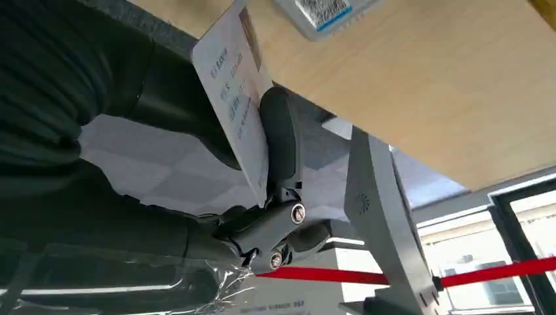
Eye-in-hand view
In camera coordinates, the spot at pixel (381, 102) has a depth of 27.4 cm.
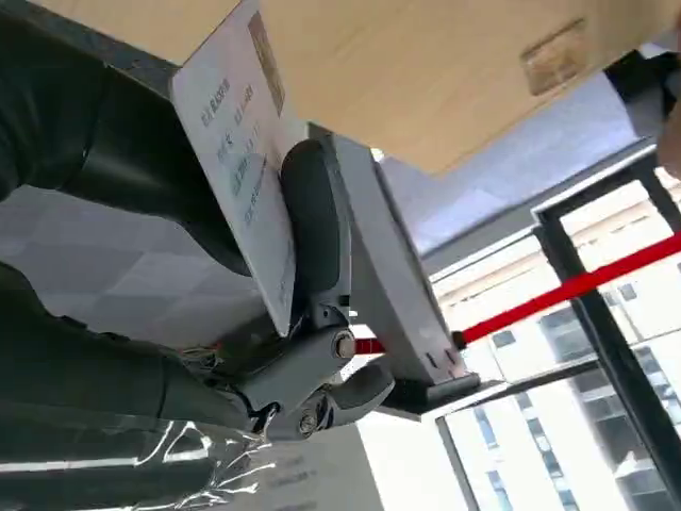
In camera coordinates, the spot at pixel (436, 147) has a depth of 55.8 cm.
